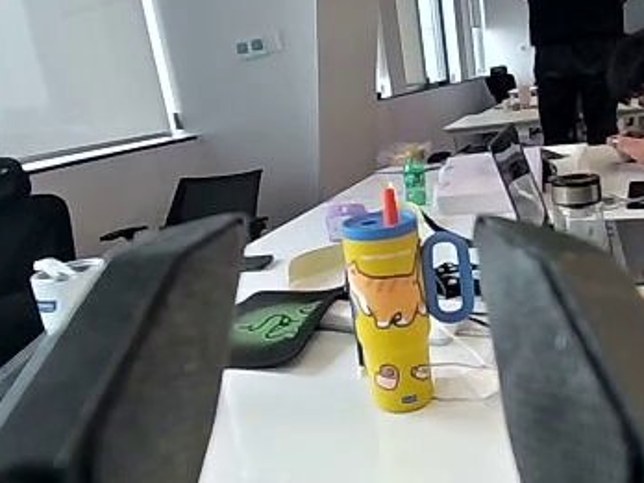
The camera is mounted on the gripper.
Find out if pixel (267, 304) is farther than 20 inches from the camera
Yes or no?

yes

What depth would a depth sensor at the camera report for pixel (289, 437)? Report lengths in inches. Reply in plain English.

It's 23.8 inches away.

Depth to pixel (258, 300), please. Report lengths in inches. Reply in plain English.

About 40.8 inches from the camera.

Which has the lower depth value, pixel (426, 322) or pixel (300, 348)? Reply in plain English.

It's pixel (426, 322).

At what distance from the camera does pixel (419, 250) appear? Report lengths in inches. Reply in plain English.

23.1 inches.

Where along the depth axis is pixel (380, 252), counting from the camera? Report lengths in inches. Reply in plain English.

It's about 22.2 inches away.

